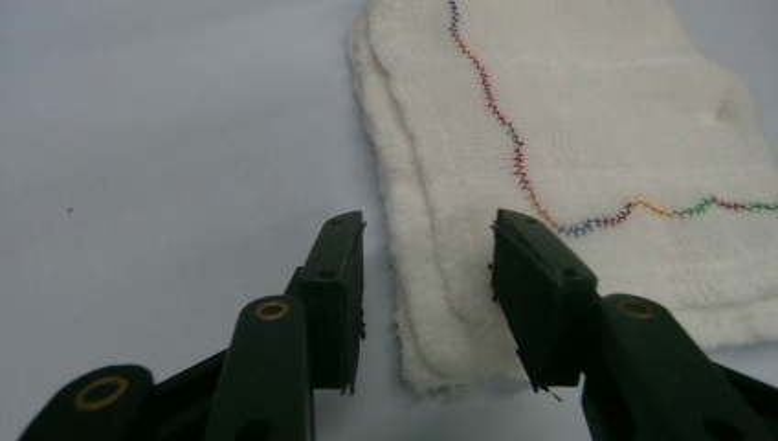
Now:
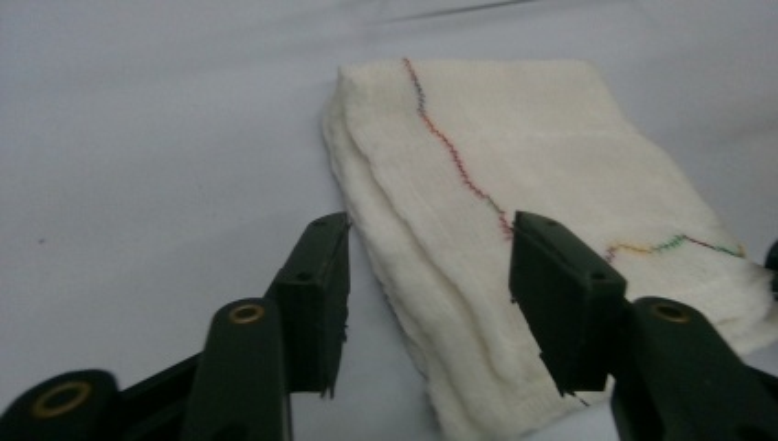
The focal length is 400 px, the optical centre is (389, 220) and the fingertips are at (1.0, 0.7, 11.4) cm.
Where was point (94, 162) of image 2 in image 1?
[114, 124]
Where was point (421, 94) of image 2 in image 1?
[455, 13]
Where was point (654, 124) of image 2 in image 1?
[741, 49]
